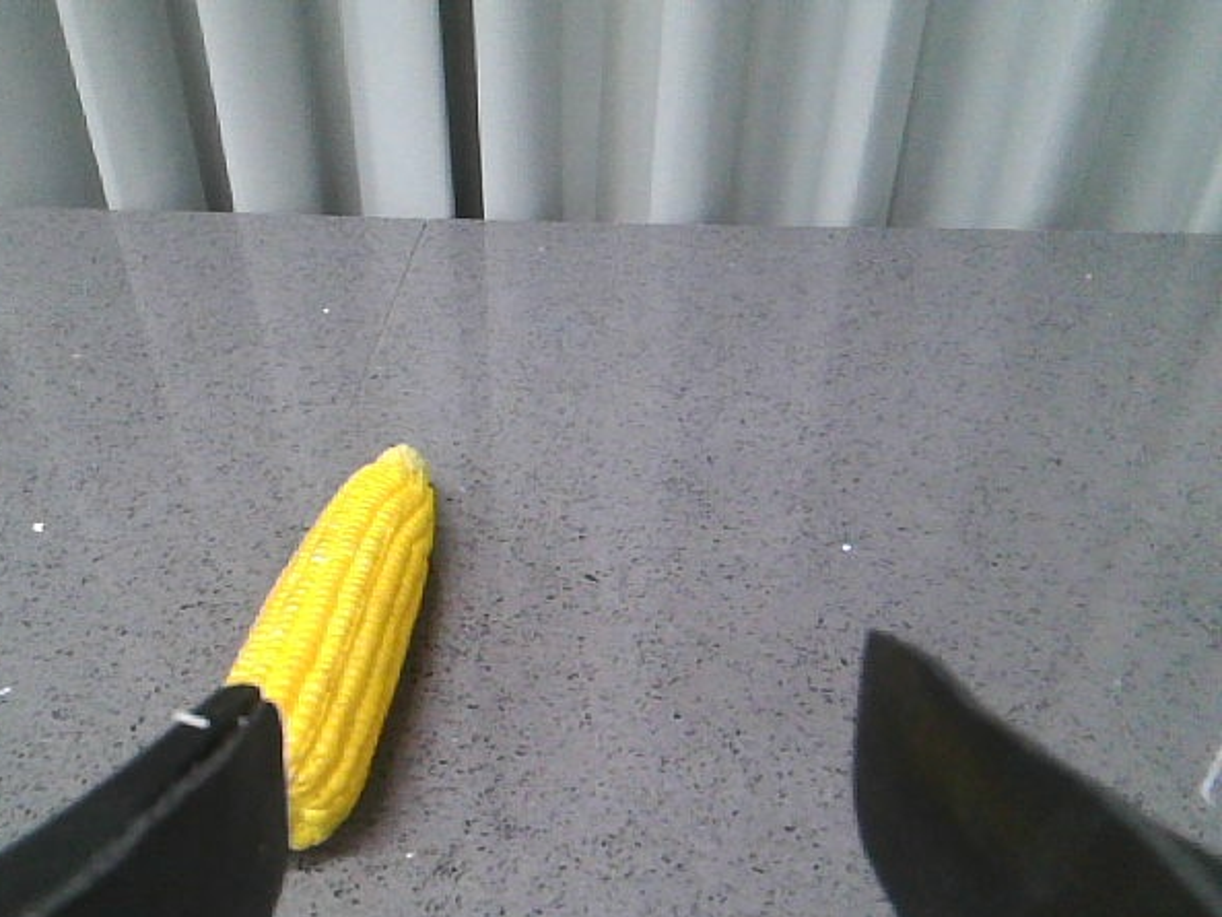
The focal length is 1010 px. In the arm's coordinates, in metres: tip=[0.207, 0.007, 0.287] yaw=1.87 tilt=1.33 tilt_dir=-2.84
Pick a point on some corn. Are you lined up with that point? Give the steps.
Corn: pixel (322, 654)
Where the gripper would land if lowered straight down: below the picture
Gap right in the picture ≈ -0.080 m
Gap up in the picture ≈ 0.144 m
Picture right, in the arm's axes = (cos(yaw), sin(yaw)) = (cos(1.87), sin(1.87)) = (-0.295, 0.956)
Picture up, in the arm's axes = (-sin(yaw), cos(yaw)) = (-0.956, -0.295)
Move = gap right × picture right + gap up × picture up = -0.080 × (-0.295, 0.956) + 0.144 × (-0.956, -0.295) = (-0.114, -0.119) m
Target = tip + move = (0.207, 0.007) + (-0.114, -0.119) = (0.093, -0.112) m
Distance to move = √((-0.114)² + (-0.119)²) = 0.165 m
Lined up (within 0.02 m)? 0.165 ≥ 0.02, so no
